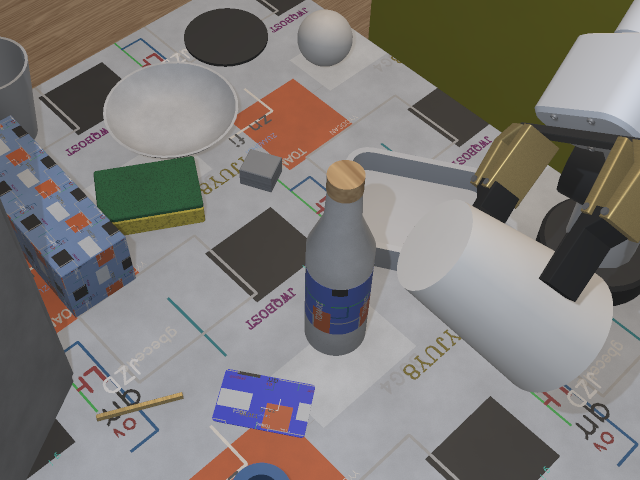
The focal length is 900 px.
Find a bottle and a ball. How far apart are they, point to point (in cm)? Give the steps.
Bottle: at (339, 265), depth ~ 74.0 cm
Ball: at (324, 38), depth ~ 104.2 cm
Gap in the image plane ~ 25.6 cm
Depth gap = 104.2 - 74.0 = 30.2 cm
Straight-line distance = sqrt(gap in the image plane**2 + depth gap**2) = sqrt(25.6**2 + 30.2**2) = 39.6 cm
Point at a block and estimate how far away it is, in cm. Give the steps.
Position in the image: (260, 170)
Opposite edges: (242, 165), (279, 175)
Size in pixels = sqrt((279 - 242)**2 + (175 - 165)**2) = 38 px
Physical size ~ 4.1 cm
Depth = focal length * physical size / size in pixels = 900 * 4.1 / 38 = 97.1 cm
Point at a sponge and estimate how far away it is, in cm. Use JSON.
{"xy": [150, 195], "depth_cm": 92.8}
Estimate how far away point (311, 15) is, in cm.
105.6
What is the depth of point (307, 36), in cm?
104.9
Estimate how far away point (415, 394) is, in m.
0.834
